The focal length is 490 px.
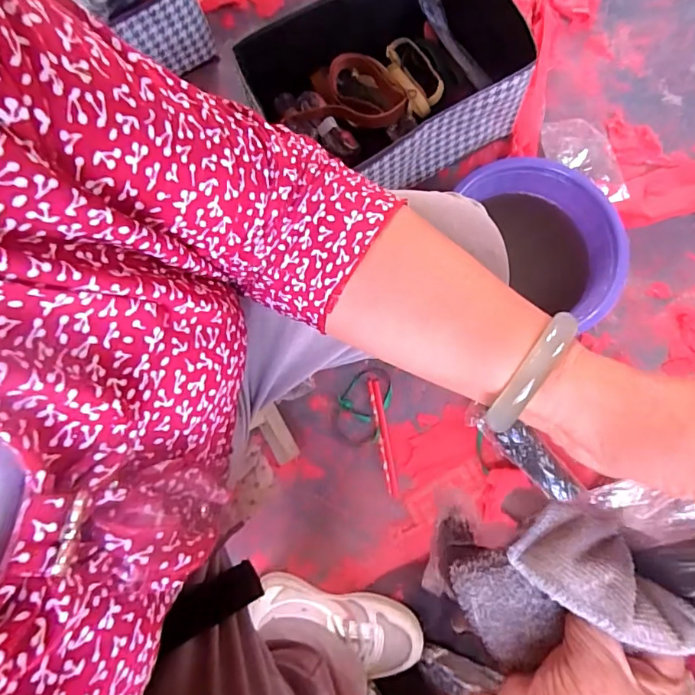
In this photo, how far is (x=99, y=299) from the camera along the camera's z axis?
0.714ft

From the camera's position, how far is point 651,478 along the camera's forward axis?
0.717 ft

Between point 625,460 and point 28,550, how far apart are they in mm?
245

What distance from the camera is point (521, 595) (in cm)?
27.2

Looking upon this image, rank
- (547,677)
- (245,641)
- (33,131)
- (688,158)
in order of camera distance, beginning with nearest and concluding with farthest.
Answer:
(33,131) < (547,677) < (245,641) < (688,158)

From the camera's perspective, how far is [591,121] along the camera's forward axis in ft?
2.746

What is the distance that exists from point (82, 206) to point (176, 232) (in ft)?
0.204

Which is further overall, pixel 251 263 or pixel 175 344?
pixel 251 263

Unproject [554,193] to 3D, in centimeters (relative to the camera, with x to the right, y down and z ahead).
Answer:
(33.8, -25.2, 73.3)

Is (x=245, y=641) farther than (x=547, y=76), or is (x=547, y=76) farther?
(x=547, y=76)

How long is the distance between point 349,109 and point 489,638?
739 millimetres

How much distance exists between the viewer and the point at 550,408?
241 millimetres

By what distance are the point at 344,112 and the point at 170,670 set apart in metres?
0.732

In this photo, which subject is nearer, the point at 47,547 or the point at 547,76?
the point at 47,547

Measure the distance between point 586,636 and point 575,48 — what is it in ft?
3.339

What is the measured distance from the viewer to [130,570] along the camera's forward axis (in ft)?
0.852

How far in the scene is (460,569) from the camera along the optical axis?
11.46 inches

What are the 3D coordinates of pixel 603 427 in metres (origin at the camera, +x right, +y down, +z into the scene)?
(0.119, 0.035, 0.224)

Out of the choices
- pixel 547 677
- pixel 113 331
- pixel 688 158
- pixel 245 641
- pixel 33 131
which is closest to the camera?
pixel 33 131

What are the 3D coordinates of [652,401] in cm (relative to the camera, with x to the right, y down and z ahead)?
(13.7, 2.3, 21.3)

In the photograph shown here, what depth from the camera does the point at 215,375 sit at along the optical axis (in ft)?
0.961

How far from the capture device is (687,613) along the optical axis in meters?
0.236

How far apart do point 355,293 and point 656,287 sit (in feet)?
2.453
